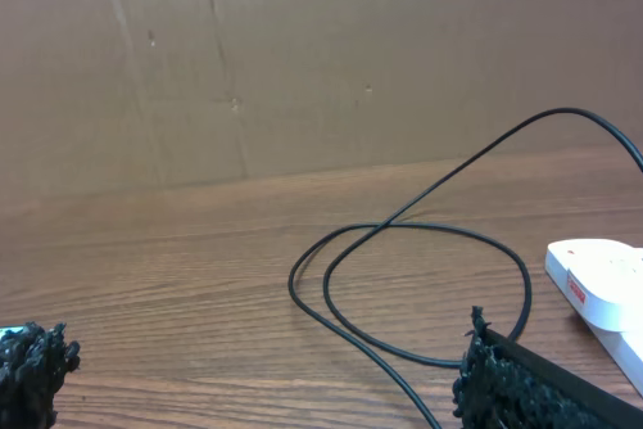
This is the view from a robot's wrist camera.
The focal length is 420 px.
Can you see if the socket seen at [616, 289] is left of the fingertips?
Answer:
nope
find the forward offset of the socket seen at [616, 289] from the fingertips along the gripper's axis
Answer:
14.1cm
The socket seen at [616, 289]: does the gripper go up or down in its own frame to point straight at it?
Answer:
down
